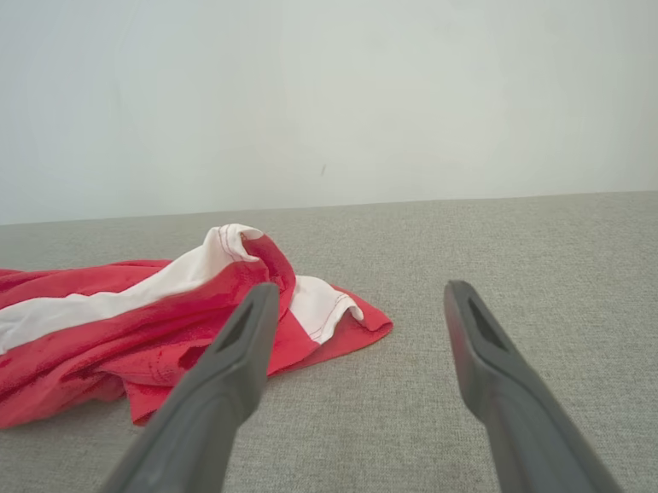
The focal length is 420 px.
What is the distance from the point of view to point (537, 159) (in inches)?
22.24

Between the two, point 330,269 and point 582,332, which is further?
point 330,269

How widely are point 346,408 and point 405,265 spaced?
0.14 metres

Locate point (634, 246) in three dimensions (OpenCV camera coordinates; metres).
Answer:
(0.241, -0.001, 0.304)

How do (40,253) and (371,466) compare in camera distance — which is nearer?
(371,466)

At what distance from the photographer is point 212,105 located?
0.62 m

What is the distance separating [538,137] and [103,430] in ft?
1.89

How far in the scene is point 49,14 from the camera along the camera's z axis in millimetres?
617

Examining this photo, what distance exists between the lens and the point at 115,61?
0.63 meters

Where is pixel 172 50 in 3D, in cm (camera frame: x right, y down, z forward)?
(-20.4, -25.9, 60.5)

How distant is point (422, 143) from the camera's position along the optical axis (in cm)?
58.8

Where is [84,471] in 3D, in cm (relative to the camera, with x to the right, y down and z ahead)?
(-12.1, 11.1, 20.9)

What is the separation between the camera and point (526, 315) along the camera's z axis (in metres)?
0.25

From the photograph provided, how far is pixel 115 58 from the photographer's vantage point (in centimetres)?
62.4

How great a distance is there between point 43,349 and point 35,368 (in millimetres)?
11

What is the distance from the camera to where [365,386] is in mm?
222

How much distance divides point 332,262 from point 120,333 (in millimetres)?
164

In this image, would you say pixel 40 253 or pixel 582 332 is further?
pixel 40 253

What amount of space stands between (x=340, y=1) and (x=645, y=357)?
1.698ft

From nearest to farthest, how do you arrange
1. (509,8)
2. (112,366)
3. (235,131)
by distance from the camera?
(112,366), (509,8), (235,131)

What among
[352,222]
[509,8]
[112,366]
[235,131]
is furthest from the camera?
[235,131]

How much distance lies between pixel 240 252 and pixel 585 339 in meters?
0.21

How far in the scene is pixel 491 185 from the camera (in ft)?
1.94
